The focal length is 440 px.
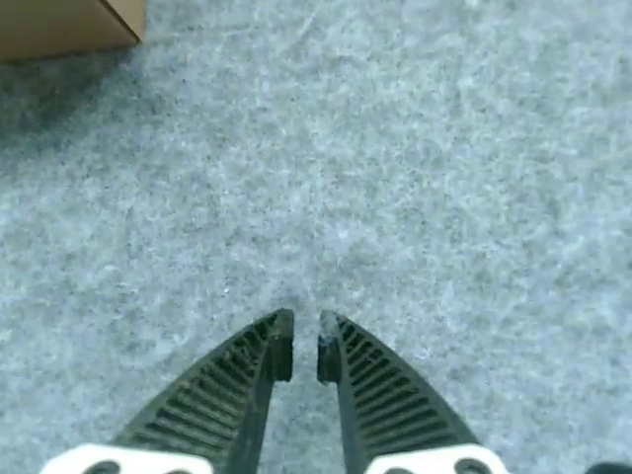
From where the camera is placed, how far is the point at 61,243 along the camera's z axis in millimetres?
154

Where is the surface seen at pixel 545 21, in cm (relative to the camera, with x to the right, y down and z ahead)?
(7.0, -6.9, 14.3)

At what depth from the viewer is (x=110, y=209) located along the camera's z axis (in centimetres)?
15.4

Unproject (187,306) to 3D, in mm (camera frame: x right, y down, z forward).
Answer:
(-46, 22, 145)

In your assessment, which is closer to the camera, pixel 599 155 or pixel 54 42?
pixel 599 155

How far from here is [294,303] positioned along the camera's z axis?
5.52 inches

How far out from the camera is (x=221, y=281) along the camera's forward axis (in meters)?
0.144

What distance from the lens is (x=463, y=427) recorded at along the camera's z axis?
84 mm

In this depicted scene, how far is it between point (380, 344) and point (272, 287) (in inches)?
1.79

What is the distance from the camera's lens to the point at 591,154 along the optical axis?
0.135m

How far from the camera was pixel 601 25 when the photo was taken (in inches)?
5.53

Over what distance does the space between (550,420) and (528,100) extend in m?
0.096

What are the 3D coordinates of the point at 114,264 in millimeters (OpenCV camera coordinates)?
(-72, 9, 150)

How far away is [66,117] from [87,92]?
1.2 centimetres

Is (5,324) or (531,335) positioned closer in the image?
(531,335)

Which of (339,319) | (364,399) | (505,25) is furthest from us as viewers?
(505,25)

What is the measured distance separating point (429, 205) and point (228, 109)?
0.247 feet

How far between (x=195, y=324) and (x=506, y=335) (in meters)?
0.096

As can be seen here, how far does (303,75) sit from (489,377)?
0.369 feet

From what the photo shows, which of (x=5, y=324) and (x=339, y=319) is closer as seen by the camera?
(x=339, y=319)

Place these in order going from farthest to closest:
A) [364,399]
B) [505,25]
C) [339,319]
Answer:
[505,25], [339,319], [364,399]

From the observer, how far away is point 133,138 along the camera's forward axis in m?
0.156

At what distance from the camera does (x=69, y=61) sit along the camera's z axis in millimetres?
165
